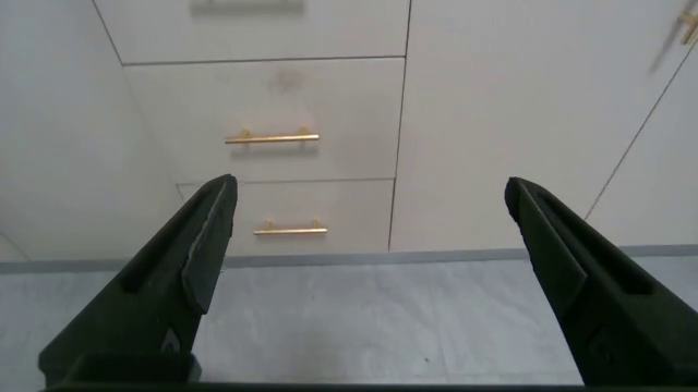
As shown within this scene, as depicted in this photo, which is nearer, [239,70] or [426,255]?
[239,70]

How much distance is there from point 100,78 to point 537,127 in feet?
2.164

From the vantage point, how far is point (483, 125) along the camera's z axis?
0.564 metres

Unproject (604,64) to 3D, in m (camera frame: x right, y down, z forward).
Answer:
(0.366, -0.186, 0.504)

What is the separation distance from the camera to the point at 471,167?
618mm

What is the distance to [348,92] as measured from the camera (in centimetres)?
51.9

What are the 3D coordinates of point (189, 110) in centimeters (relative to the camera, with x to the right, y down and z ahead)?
(-23.6, -12.7, 53.5)

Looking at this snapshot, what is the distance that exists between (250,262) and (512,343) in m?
0.601

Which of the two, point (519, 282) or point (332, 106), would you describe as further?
point (519, 282)

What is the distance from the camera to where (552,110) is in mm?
551

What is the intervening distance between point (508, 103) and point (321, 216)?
37.5 cm

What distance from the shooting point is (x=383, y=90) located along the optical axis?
1.703 ft

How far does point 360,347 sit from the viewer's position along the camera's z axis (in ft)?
2.393

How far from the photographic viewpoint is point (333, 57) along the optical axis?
1.592ft

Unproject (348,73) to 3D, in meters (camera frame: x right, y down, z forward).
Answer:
(0.002, -0.171, 0.500)

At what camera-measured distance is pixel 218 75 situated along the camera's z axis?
0.499m

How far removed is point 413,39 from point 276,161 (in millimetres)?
285

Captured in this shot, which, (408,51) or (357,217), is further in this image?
(357,217)

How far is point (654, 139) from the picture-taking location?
59.6 centimetres

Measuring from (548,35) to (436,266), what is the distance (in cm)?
55.8

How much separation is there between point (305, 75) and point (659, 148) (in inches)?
24.01
